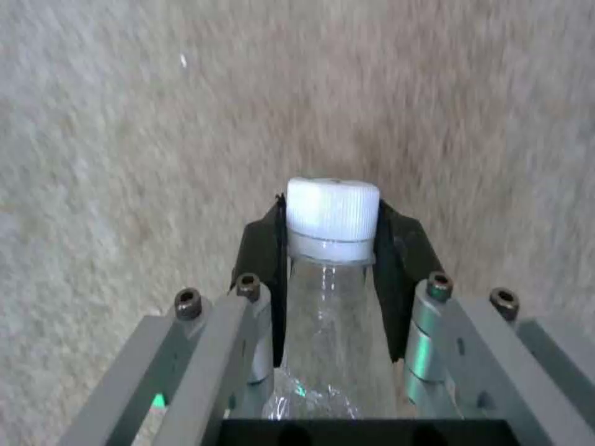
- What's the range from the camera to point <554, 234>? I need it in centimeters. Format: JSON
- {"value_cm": 11.8}
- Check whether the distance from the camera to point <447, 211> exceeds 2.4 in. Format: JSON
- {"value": true}
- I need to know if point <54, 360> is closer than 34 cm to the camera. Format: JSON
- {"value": true}
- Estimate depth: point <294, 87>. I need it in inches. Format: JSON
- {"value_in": 5.1}
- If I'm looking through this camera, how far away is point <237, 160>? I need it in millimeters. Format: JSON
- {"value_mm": 140}
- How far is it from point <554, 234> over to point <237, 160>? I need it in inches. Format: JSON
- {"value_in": 5.2}
